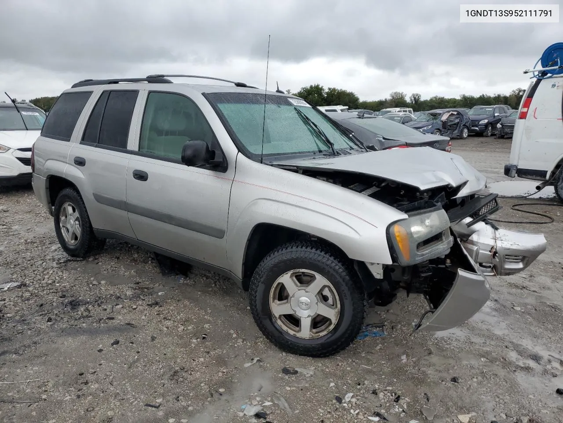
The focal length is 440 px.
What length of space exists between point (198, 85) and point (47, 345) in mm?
2300

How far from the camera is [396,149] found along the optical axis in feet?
11.5

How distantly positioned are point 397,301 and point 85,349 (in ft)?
8.28

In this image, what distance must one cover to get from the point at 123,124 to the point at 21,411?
8.00 ft

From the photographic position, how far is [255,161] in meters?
3.13

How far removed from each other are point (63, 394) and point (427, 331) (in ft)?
7.29

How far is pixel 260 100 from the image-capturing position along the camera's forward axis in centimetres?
382

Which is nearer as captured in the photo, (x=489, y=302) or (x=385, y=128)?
(x=489, y=302)

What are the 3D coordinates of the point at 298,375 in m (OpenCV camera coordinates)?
(0.11, 1.04, 2.83)

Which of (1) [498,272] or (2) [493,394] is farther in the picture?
(1) [498,272]

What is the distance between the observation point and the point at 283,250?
2980 millimetres

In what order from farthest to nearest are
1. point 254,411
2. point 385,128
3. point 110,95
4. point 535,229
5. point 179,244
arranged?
point 385,128 > point 535,229 > point 110,95 > point 179,244 > point 254,411

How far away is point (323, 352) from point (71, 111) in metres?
3.64

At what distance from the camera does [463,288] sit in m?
2.54

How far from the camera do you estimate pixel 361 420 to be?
244 cm

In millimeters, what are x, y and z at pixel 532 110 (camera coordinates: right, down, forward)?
(4028, -1618, 7125)

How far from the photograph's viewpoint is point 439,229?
2764mm

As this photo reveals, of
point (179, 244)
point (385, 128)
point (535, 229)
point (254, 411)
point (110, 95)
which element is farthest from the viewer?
point (385, 128)

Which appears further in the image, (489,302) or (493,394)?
(489,302)

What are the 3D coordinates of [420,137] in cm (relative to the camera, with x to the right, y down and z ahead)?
(258, -138, 826)

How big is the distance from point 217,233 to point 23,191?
7.60 metres

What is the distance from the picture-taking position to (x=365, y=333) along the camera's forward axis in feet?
11.0

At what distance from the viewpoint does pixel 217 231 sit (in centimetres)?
328
